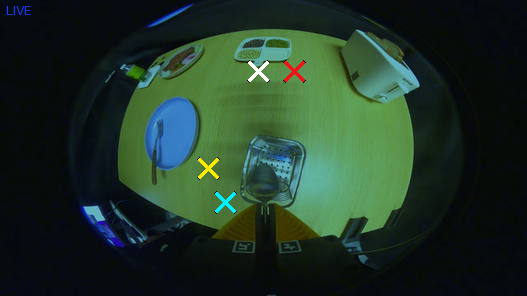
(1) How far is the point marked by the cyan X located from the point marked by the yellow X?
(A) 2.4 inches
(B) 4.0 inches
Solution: B
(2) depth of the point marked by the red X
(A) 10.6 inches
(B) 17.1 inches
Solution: A
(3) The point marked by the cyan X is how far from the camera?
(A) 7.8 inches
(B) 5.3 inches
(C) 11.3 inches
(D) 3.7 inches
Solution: C
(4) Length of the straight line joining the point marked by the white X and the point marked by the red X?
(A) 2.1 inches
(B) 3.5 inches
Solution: B
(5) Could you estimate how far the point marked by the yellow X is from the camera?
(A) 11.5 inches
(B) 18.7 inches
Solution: A
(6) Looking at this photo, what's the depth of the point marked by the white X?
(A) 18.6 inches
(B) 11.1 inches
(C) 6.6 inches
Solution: B
